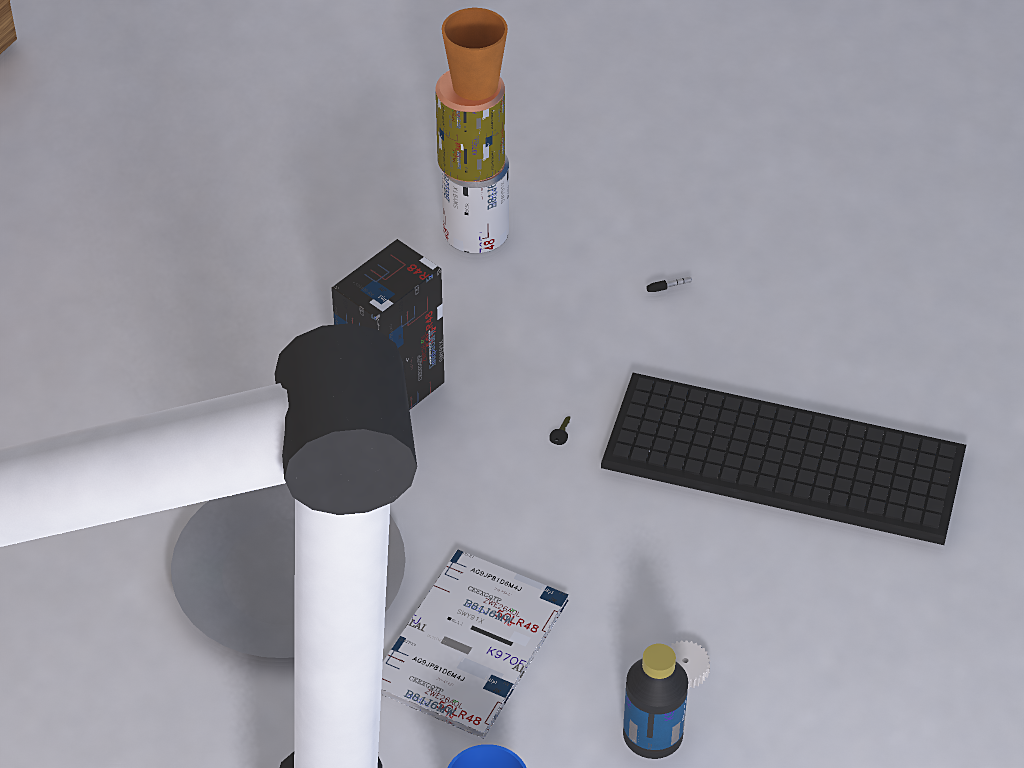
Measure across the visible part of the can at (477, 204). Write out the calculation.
Actual span ~ 7.2 cm
Endpoints: (443, 204), (508, 204)
Span in pixels = 508 - 443 = 65 px
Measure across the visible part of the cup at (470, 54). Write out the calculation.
Actual span ~ 5.8 cm
Endpoints: (446, 54), (502, 54)
Span in pixels = 502 - 446 = 56 px
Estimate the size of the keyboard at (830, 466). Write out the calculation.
Actual span ~ 35.6 cm
Endpoints: (616, 419), (954, 494)
Span in pixels = sqrt((954 - 616)**2 + (494 - 419)**2) = 346 px
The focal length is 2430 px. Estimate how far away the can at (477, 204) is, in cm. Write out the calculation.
Depth = focal length * actual span / span in pixels = 2430 * 7.2 / 65 = 269.2 cm
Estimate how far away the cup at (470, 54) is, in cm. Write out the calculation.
Depth = focal length * actual span / span in pixels = 2430 * 5.8 / 56 = 251.7 cm
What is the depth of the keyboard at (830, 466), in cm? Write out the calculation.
Depth = focal length * actual span / span in pixels = 2430 * 35.6 / 346 = 250.0 cm
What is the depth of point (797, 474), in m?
2.495
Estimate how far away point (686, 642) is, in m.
2.354
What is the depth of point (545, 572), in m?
2.427
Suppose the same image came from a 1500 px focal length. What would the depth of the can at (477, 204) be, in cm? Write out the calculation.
Depth = focal length * actual span / span in pixels = 1500 * 7.2 / 65 = 166.2 cm
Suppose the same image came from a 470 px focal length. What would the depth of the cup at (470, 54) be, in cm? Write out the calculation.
Depth = focal length * actual span / span in pixels = 470 * 5.8 / 56 = 48.7 cm
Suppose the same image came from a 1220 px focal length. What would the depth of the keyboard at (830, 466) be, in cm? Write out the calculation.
Depth = focal length * actual span / span in pixels = 1220 * 35.6 / 346 = 125.5 cm
